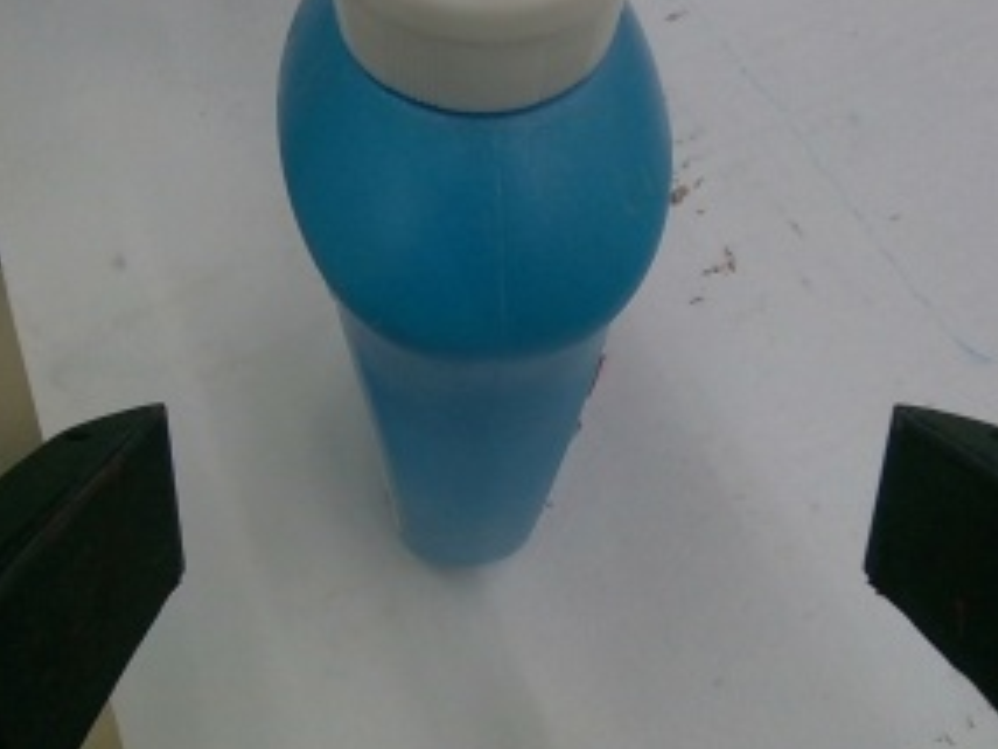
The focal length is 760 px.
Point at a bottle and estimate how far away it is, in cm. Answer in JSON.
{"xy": [474, 120], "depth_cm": 8.3}
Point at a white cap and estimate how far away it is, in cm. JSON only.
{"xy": [481, 40], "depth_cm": 7.0}
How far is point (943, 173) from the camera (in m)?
0.306
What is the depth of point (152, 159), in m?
0.300
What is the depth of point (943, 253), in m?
0.291
